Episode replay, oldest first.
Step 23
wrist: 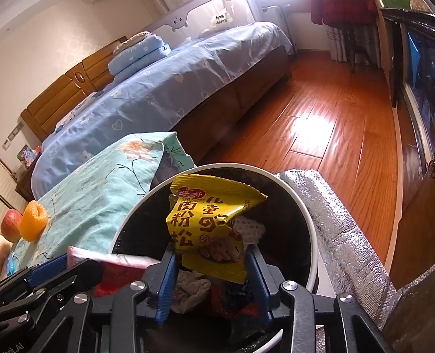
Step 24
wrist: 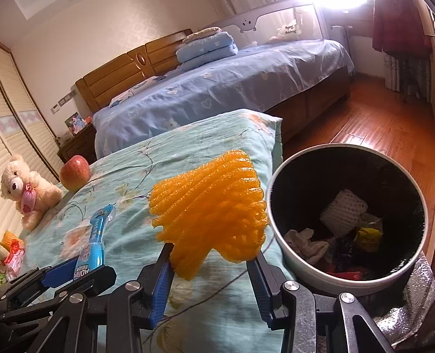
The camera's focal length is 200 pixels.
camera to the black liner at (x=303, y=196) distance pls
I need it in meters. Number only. 0.270
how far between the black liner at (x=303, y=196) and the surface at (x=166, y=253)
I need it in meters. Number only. 0.231
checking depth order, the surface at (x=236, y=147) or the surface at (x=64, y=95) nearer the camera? surface at (x=236, y=147)
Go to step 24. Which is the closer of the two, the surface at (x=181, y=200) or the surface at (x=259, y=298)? surface at (x=259, y=298)
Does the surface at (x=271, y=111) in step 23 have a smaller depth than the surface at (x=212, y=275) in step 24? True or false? false
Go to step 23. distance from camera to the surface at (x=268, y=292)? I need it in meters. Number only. 0.071
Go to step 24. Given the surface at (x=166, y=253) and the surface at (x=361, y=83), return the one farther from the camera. surface at (x=361, y=83)
